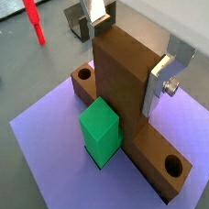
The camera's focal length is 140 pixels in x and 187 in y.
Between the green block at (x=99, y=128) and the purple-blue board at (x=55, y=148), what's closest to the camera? The green block.
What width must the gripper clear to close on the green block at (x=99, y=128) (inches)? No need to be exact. 2 in.
